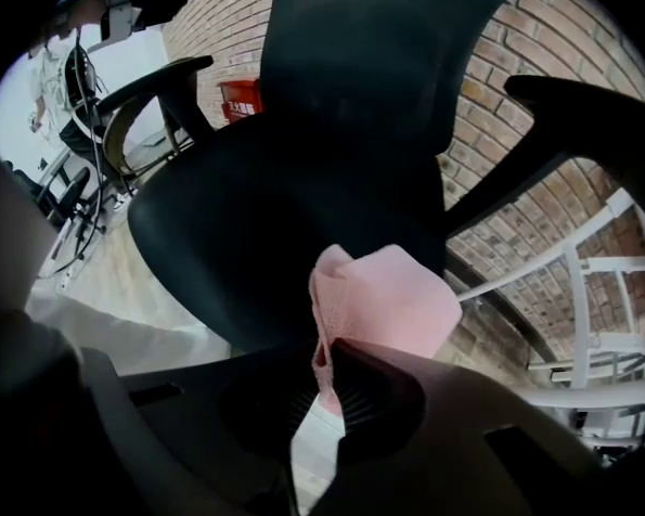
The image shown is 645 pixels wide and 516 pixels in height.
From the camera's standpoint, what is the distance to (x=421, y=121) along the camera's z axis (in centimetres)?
24.6

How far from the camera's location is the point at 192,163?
0.777ft

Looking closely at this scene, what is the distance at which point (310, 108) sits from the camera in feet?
1.078

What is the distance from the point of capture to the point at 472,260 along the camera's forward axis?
1.801 feet

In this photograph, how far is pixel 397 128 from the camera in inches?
11.14

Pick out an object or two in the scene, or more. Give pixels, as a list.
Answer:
- armrest [584,108]
- seat [260,228]
- cloth [384,297]

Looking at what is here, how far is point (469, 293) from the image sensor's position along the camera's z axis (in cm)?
48.0

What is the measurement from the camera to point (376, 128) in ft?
0.999
